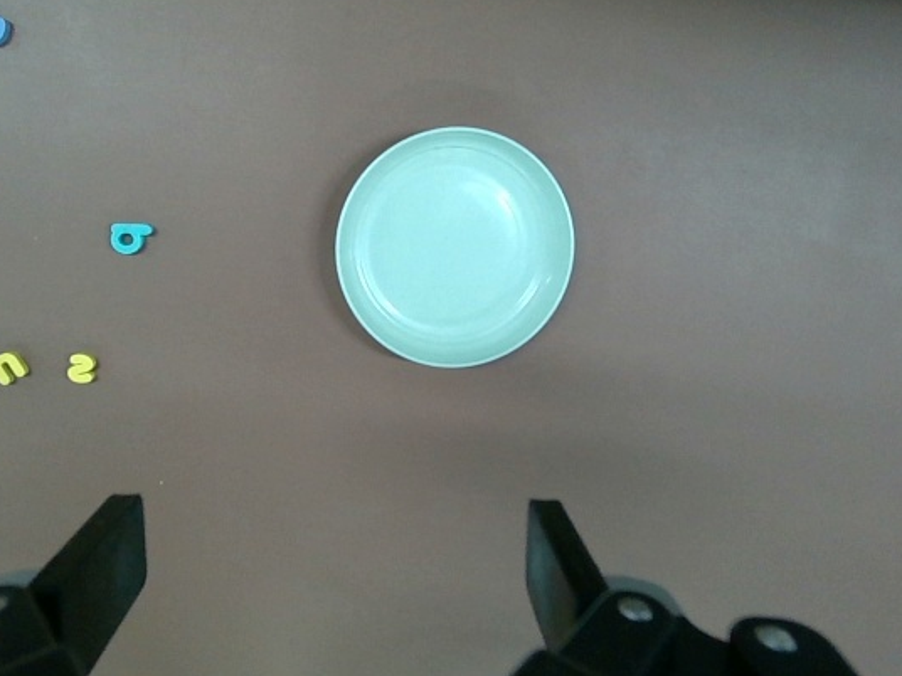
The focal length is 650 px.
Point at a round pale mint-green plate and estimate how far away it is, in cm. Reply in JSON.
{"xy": [456, 231], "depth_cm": 55.1}
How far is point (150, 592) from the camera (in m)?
0.58
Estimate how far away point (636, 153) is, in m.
0.56
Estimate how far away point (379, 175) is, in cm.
52.9
